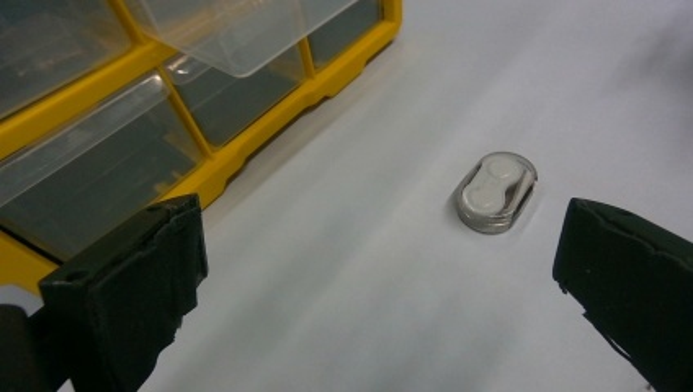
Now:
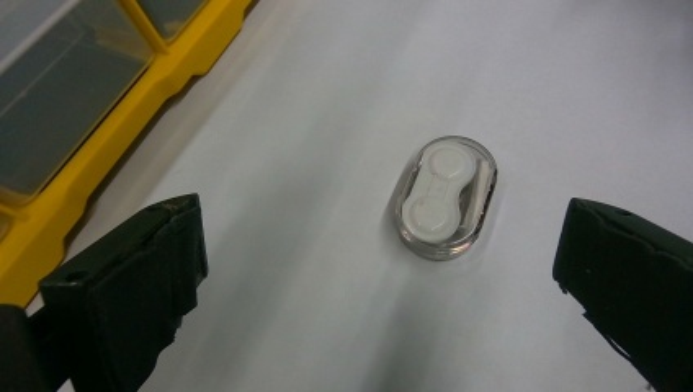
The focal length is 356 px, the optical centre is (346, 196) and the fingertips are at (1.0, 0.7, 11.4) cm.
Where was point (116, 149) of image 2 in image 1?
[269, 131]
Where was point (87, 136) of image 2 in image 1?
[256, 118]
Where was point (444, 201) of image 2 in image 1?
[495, 191]
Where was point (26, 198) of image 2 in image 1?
[215, 147]
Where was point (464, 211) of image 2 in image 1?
[509, 201]
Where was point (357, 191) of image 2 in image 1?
[431, 182]
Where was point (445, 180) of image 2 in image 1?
[497, 178]
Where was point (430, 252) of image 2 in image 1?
[479, 224]
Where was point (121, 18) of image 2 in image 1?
[295, 52]
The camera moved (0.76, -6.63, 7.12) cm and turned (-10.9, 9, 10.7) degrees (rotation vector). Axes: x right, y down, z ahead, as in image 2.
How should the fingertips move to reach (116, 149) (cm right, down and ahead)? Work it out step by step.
Match in image 1: (269, 131)
Lens distortion: small
With the camera's turn undone = (269, 131) rotated by (10.9, -9, -10.7) degrees = (183, 75)
Parallax in y = 75 - 149 = -74 px
Pixels from centre = 75 - 196 = -121 px
Depth = (focal length · move down - pixels from centre · move ahead) / parallax = (356 · (-6.63) - (-121) · 7.12) / (-74) = (-2360.28 - (-861.52)) / (-74) = -1498.76 / (-74) = 20.3 cm
Right of the camera = (x - centre x) · depth / focal length = (116 - 346) · 20.3 / 356 = -13.1 cm
Down from the camera = (y - centre y) · depth / focal length = (149 - 196) · 20.3 / 356 = -2.7 cm
From the fingertips = (right, down, depth) - fingertips = (-13.1, -2.7, 20.3) - (1.0, 0.7, 11.4) = (-14.1, -3.4, 8.9) cm
Would closing now pinch that exact spot? no
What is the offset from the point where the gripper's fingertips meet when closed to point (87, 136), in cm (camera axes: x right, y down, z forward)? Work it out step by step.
Match in image 1: (256, 118)
Lens distortion: small
With the camera's turn undone = (256, 118) rotated by (10.9, -9, -10.7) degrees = (164, 63)
Parallax in x = 164 - 87 = 77 px
Pixels from centre = 164 - 346 = -182 px
Depth = (focal length · move right - pixels from centre · move ahead) / parallax = (356 · 0.76 - (-182) · 7.12) / 77 = (270.56 - (-1295.84)) / 77 = 1566.4 / 77 = 20.3 cm
Right of the camera ≈ -14.9 cm
Down from the camera ≈ -3.5 cm
From the fingertips = (right, down, depth) - fingertips = (-14.9, -3.5, 20.3) - (1.0, 0.7, 11.4) = (-15.9, -4.2, 8.9) cm
Would closing now pinch that exact spot? no
